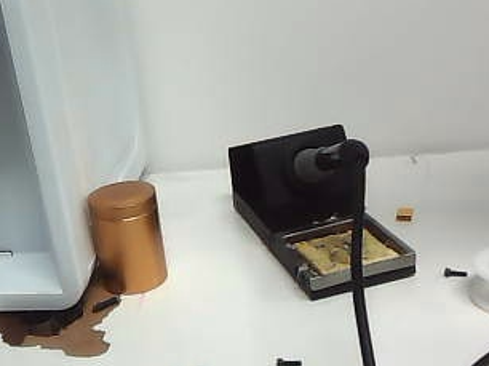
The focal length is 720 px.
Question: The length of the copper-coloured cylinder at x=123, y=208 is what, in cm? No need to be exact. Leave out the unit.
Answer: 7

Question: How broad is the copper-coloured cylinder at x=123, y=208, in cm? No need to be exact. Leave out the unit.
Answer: 4

